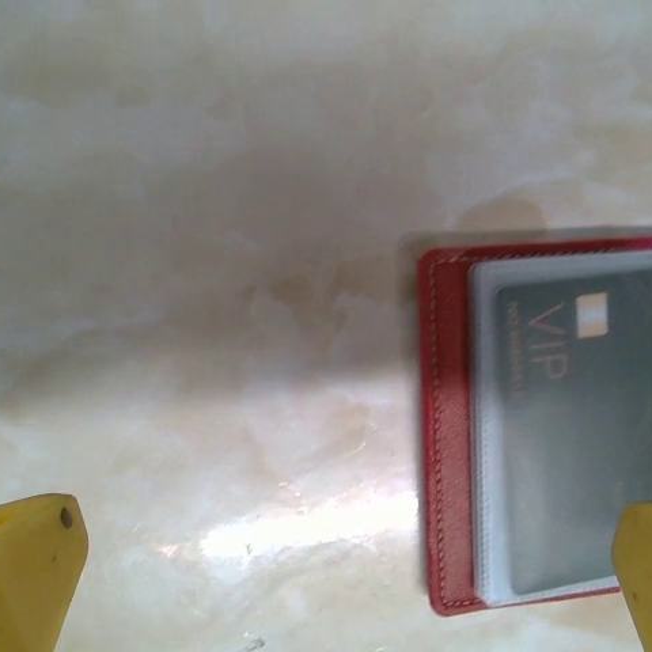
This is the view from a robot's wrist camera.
Question: What forward advance puts the fingertips level with the red cover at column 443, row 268? Report lengths in m. No need to be exact.
Answer: roughly 0.06m

Question: Horizontally speaking, is the red cover right of the tool tip? Write 1 for yes and 0 for no.
Answer: 1

Question: need the TCP aimed at the red cover, camera frame up or down?
Answer: up

